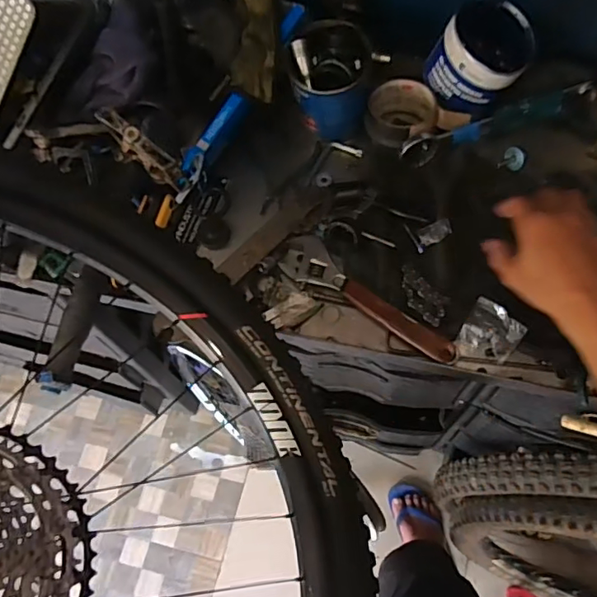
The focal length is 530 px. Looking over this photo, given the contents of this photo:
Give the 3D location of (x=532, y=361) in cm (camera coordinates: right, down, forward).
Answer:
(25.7, 7.0, 56.1)

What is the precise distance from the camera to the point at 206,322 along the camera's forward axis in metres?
0.555

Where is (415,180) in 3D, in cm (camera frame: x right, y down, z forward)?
(14.6, -14.5, 66.7)

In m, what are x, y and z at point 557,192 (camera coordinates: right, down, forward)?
(0.242, -0.098, 0.491)

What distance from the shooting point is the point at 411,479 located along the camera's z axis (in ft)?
4.260

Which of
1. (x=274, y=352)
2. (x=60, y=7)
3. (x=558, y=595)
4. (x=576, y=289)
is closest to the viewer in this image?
(x=576, y=289)

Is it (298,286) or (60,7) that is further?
(60,7)

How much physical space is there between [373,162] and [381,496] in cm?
90.4

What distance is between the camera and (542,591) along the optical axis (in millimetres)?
1099

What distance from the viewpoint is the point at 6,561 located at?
315 mm

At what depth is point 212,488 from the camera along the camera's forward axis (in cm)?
136.0

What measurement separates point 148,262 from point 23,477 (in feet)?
0.818

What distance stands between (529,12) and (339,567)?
0.640 metres

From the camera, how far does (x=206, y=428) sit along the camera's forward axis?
147.0 cm

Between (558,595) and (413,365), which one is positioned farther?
(558,595)

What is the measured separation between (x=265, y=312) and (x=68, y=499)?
30.0cm

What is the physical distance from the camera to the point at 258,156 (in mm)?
717

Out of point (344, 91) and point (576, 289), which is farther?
point (344, 91)

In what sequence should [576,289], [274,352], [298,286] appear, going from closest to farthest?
1. [576,289]
2. [274,352]
3. [298,286]

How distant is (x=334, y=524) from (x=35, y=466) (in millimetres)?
268

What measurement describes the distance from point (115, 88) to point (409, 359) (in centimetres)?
47.5

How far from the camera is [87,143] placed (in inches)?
28.05

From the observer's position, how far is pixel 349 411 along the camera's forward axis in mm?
848
